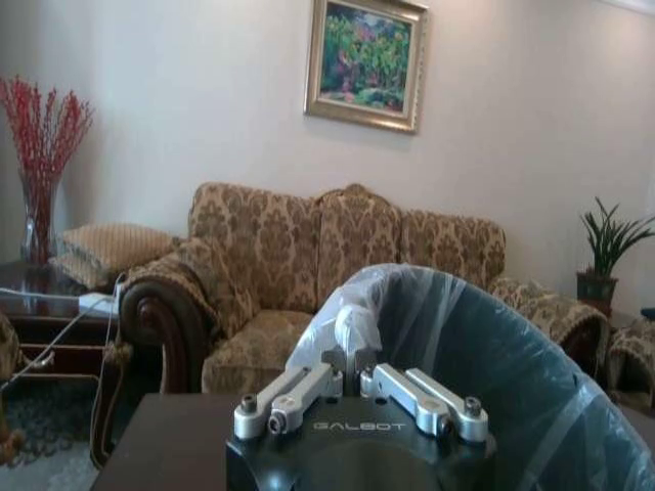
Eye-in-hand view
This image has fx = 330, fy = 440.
The camera sees the bin at (481, 339) at a depth of 0.30 metres.
In this image, the depth of the spot at pixel (230, 357) is roughly 1.37 metres.
The estimated depth of the spot at pixel (2, 363) from the camera is 0.91 metres.
